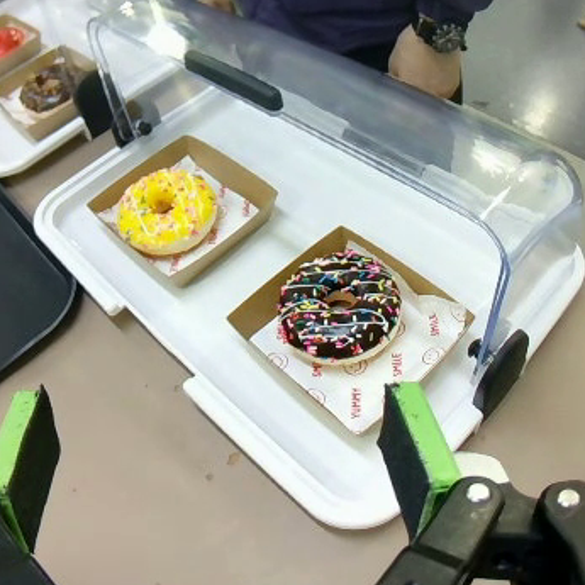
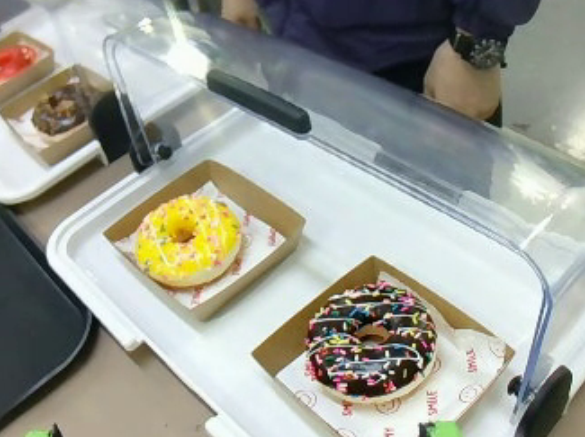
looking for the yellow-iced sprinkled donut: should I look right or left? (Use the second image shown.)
Left.

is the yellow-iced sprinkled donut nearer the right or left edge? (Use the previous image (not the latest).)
Left.

